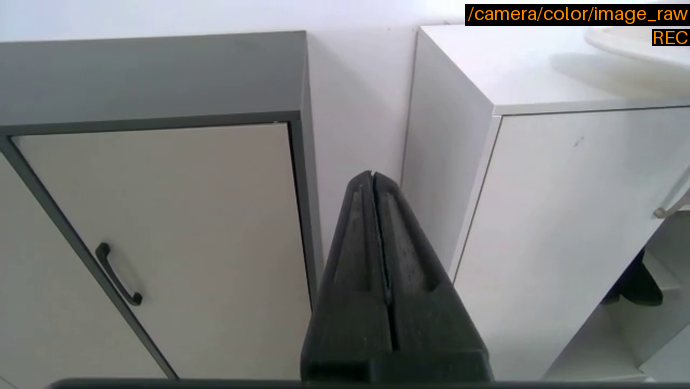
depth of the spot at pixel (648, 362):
52.3 cm
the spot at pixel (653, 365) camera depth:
51.4 cm
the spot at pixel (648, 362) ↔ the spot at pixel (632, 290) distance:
14.9 cm
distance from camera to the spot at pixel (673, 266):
48.2 cm
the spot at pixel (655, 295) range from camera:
46.3 cm
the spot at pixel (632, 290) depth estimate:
47.1 cm
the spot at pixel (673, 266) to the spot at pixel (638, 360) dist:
16.8 cm
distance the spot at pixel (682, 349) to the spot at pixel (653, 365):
5.6 cm
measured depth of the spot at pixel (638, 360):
54.0 cm
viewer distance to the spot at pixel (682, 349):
47.4 cm
